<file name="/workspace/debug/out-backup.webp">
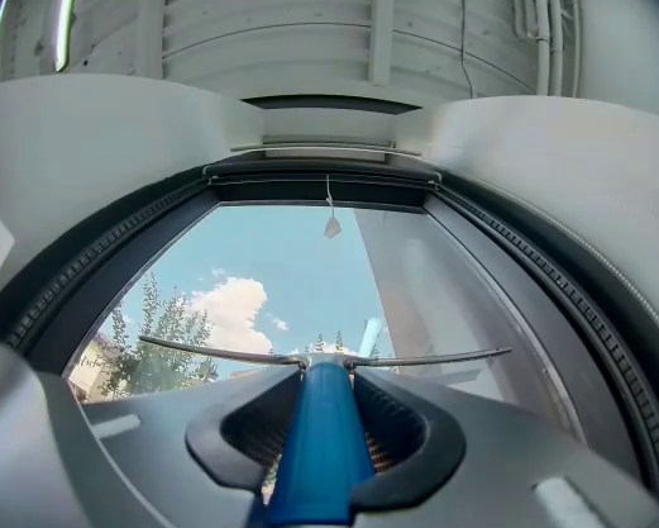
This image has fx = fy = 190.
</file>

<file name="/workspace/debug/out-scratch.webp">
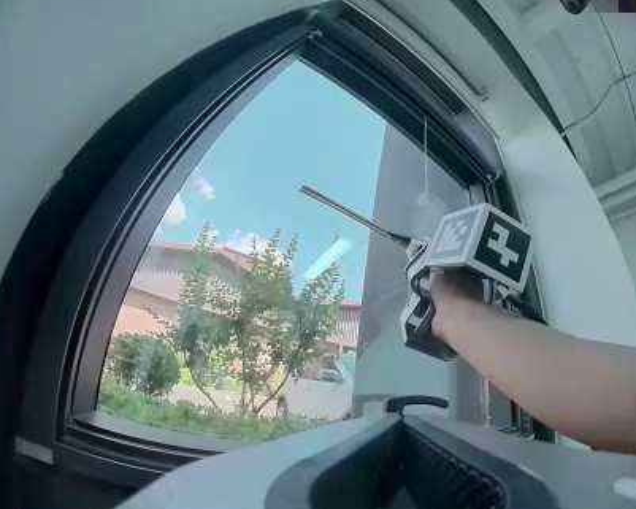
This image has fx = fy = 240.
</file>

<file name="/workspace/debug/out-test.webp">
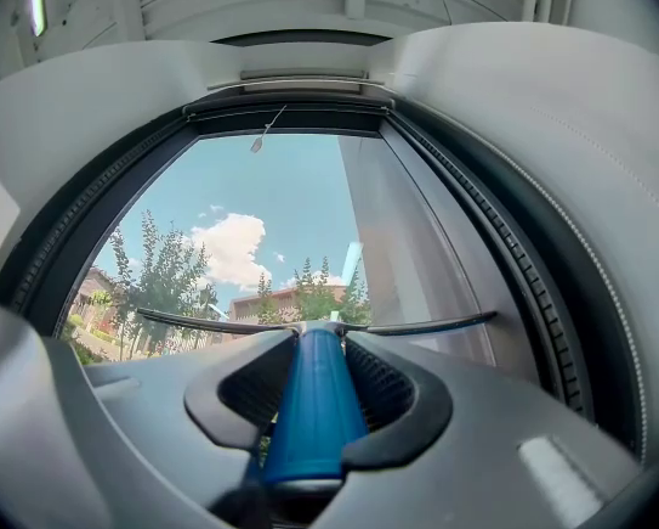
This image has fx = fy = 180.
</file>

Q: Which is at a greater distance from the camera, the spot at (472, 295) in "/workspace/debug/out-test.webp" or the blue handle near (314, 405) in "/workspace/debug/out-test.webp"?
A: spot at (472, 295) in "/workspace/debug/out-test.webp"
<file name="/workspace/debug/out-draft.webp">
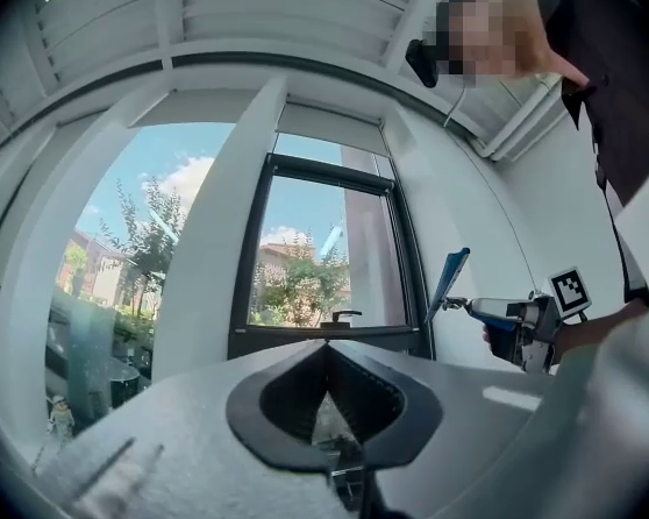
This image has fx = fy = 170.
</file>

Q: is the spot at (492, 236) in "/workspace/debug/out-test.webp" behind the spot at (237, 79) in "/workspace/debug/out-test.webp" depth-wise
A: No.
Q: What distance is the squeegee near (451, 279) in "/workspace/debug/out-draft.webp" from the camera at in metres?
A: 0.150
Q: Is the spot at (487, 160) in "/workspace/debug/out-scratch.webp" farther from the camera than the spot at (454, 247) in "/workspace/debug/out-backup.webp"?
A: Yes.
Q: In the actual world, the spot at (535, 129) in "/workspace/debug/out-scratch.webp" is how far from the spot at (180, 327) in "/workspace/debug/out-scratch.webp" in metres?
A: 1.121
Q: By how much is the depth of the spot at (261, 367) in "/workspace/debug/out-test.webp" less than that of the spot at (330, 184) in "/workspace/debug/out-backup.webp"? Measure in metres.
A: 0.421
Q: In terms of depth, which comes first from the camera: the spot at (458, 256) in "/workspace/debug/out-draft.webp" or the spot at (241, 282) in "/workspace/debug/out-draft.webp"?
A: spot at (458, 256) in "/workspace/debug/out-draft.webp"
